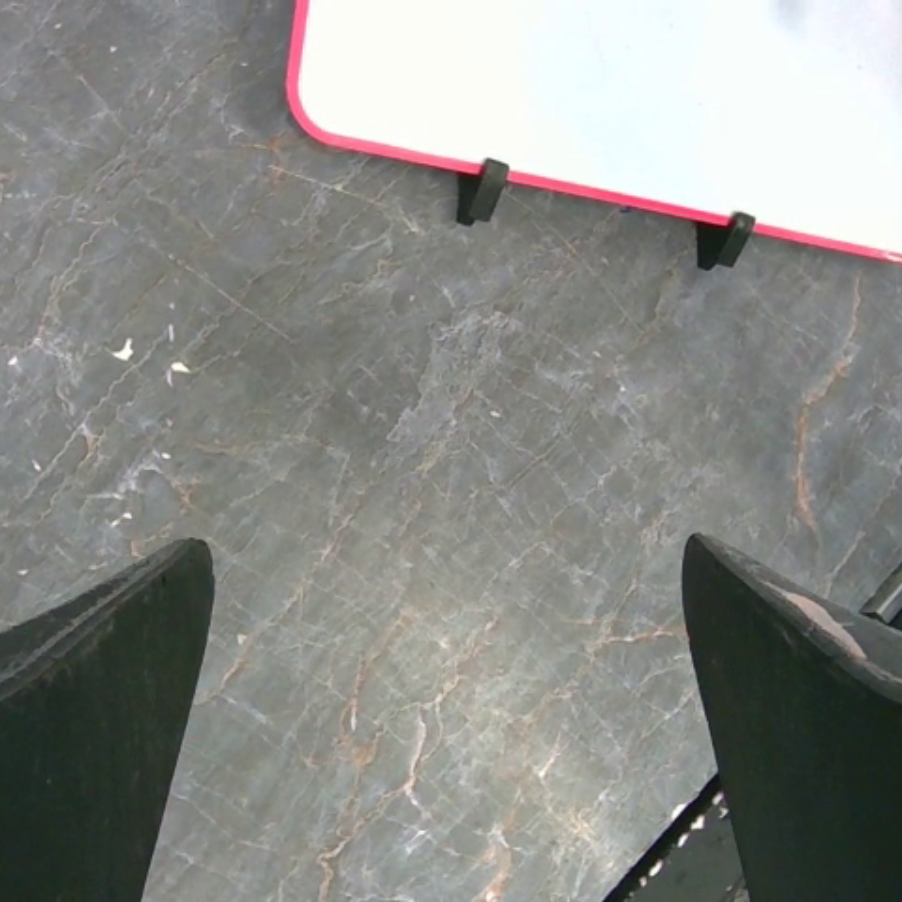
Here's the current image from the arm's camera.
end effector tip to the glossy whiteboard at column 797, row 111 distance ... 16 inches
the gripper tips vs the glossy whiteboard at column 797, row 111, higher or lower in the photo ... lower
